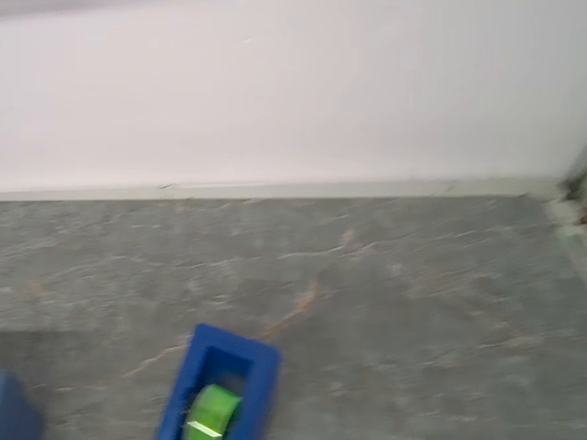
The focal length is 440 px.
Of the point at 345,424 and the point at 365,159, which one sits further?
the point at 365,159

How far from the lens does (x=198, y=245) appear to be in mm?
415

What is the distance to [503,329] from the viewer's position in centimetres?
39.3

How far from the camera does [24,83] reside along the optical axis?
0.382 m

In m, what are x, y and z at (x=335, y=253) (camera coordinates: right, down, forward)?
(0.034, 0.029, 0.425)

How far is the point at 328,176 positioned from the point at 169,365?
10.06 inches

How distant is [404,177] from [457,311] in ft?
0.515

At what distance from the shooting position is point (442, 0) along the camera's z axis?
1.310 feet

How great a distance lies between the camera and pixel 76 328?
1.124 ft

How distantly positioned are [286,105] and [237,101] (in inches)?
1.81

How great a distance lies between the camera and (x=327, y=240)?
0.436m

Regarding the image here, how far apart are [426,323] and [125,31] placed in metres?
0.337

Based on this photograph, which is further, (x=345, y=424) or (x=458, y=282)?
(x=458, y=282)

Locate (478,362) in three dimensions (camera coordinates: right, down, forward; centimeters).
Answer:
(13.1, 10.1, 37.1)

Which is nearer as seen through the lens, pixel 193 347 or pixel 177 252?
pixel 193 347

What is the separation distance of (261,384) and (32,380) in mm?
193

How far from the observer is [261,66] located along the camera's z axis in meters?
0.409

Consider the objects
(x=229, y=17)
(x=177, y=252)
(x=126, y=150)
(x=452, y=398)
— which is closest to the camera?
(x=452, y=398)

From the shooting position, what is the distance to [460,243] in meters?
0.448

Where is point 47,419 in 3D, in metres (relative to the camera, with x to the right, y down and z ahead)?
(-0.183, 0.141, 0.291)

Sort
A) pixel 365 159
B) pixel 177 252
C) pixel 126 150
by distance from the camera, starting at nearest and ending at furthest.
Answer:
pixel 177 252 → pixel 126 150 → pixel 365 159

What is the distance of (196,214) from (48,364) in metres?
0.196

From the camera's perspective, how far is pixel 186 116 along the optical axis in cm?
42.9
